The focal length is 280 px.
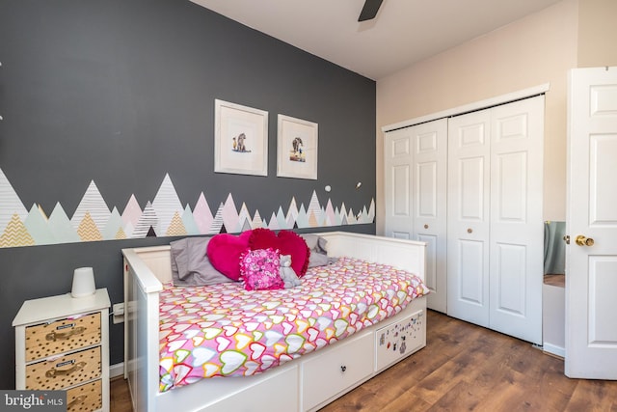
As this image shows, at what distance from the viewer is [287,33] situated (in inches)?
96.5

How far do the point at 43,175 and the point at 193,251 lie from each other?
0.90 metres

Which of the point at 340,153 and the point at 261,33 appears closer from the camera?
the point at 261,33

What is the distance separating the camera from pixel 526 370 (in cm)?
183

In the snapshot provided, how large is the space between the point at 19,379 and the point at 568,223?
9.77 feet

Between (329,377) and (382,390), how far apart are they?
0.37 meters

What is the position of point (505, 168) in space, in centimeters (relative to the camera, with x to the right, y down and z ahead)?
(162, -31, 234)

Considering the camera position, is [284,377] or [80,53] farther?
[80,53]

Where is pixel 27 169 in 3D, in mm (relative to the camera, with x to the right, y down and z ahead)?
(-1505, -196, 1523)

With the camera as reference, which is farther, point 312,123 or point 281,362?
point 312,123

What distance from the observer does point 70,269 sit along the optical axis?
1.64 m

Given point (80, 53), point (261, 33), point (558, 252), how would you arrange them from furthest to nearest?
point (261, 33)
point (558, 252)
point (80, 53)

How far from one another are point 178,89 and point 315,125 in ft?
4.18

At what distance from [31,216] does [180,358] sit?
1244 millimetres

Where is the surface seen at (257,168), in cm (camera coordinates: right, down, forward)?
(-43, -32, 239)

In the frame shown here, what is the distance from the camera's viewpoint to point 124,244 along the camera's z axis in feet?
5.93

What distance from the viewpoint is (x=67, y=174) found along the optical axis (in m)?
1.62

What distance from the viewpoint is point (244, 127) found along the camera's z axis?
7.55 ft

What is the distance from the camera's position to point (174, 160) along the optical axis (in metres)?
1.99

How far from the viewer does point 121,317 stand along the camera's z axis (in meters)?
1.81

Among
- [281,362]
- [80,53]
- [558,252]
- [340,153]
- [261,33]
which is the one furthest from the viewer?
[340,153]

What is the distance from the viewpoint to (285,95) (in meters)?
2.59

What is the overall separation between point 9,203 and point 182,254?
90cm
